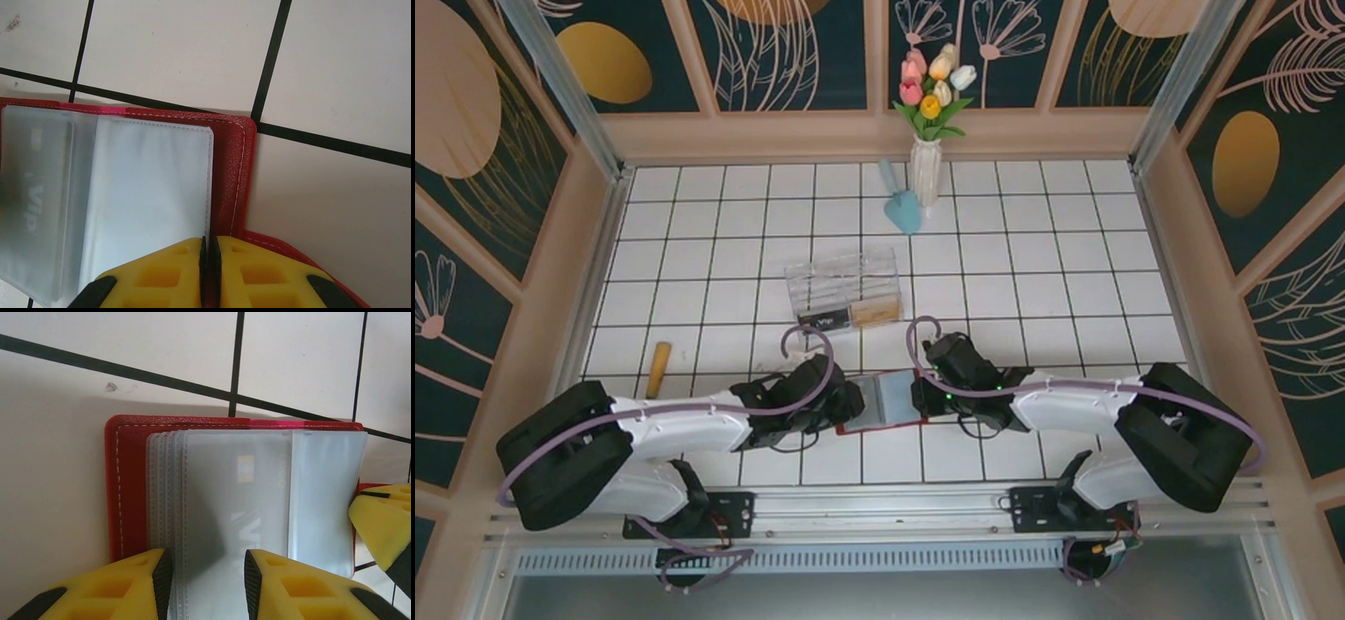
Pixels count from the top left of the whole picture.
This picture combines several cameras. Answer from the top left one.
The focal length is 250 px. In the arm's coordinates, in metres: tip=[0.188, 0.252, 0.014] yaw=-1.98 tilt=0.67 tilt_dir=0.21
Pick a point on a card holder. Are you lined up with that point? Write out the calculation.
Card holder: pixel (233, 183)
Spot straight below the gripper: (211, 250)
Gap right in the picture: about 0.009 m
Gap up in the picture: about 0.025 m
Picture right, in the arm's axes = (cos(yaw), sin(yaw)) = (cos(-1.98), sin(-1.98)) = (-0.398, -0.917)
Picture up, in the arm's axes = (-sin(yaw), cos(yaw)) = (0.917, -0.398)
Move = gap right * picture right + gap up * picture up = 0.009 * (-0.398, -0.917) + 0.025 * (0.917, -0.398) = (0.019, -0.018) m
New position = tip + move = (0.188, 0.252) + (0.019, -0.018) = (0.207, 0.234) m
Length of the move = sqrt(0.019^2 + (-0.018)^2) = 0.026 m
Lined up (within 0.02 m)? 0.026 >= 0.02, so no
